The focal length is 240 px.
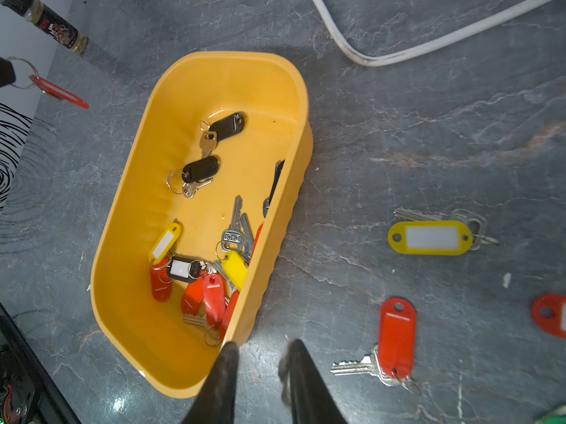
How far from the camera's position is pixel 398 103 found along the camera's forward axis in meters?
0.199

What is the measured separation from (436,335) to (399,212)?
8.0 centimetres

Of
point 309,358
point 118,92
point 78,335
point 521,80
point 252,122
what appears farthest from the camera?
point 118,92

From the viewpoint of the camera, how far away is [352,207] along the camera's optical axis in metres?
0.200

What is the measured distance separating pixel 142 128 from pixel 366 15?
0.747 feet

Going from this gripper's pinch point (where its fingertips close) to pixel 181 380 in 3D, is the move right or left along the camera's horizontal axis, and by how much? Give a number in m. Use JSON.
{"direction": "left", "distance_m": 0.069}

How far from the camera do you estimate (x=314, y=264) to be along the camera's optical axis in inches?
8.00

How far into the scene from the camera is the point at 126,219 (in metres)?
0.223

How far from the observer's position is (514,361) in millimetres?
153

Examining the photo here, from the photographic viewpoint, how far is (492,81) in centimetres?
17.9

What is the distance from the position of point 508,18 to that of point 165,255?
342 millimetres

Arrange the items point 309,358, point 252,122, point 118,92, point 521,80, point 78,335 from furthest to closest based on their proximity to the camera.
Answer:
point 118,92 → point 78,335 → point 252,122 → point 521,80 → point 309,358

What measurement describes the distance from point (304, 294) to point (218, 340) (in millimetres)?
92

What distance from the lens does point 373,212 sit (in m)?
0.193

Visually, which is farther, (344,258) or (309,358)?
(344,258)

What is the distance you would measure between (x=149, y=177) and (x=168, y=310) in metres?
0.130

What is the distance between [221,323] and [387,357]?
5.44 inches

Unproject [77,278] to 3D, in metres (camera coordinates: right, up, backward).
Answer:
(-0.297, -0.090, -0.319)

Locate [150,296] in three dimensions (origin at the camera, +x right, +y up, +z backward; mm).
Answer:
(-142, -84, -244)

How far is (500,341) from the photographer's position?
15.7 centimetres

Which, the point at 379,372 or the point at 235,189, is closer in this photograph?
the point at 379,372

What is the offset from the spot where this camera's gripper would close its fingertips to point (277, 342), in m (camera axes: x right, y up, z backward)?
(0.002, -0.054, -0.109)

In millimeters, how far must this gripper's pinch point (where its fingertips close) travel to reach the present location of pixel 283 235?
115

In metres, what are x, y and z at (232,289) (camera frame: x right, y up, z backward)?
(-0.048, -0.068, -0.222)

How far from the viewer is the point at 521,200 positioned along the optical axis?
16.3 centimetres

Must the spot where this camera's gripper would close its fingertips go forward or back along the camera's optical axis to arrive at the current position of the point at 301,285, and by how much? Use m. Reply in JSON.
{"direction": "forward", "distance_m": 0.109}

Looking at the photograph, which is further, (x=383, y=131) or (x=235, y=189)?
(x=235, y=189)
